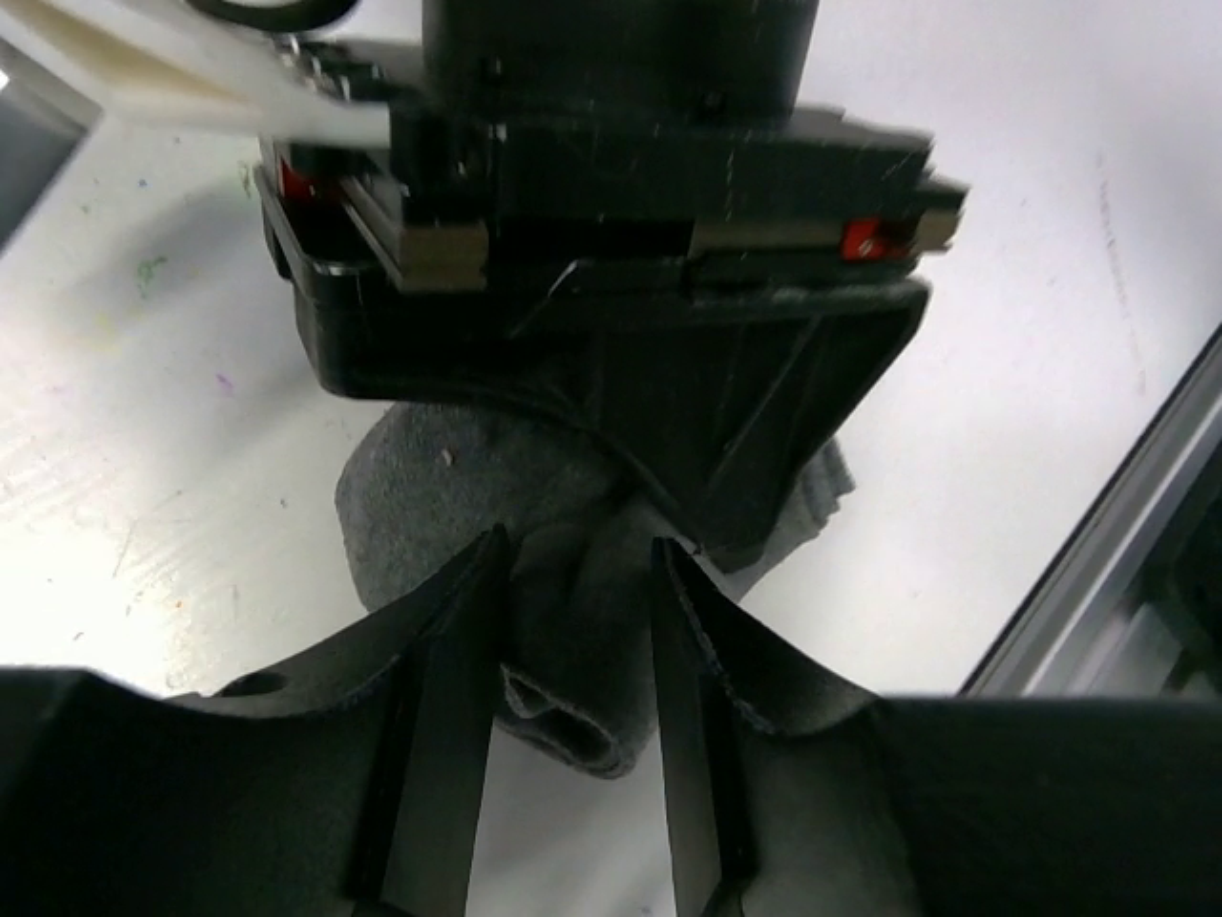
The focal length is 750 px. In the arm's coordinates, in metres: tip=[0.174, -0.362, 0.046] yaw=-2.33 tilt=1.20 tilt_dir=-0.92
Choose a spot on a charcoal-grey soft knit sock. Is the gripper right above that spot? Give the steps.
Charcoal-grey soft knit sock: pixel (434, 476)
Where the gripper would land: (576, 553)
Offset right in the picture ≈ -0.029 m
Offset up in the picture ≈ 0.014 m
Picture right, in the arm's axes = (cos(yaw), sin(yaw)) = (cos(-2.33), sin(-2.33)) = (-0.688, -0.725)
Picture up, in the arm's axes = (-sin(yaw), cos(yaw)) = (0.725, -0.688)
Move = offset right * picture right + offset up * picture up = -0.029 * (-0.688, -0.725) + 0.014 * (0.725, -0.688) = (0.030, 0.011) m
New position = tip + move = (0.174, -0.362) + (0.030, 0.011) = (0.204, -0.351) m
Length of the move = sqrt(0.030^2 + 0.011^2) = 0.032 m
Lined up (within 0.02 m)? 0.032 >= 0.02, so no
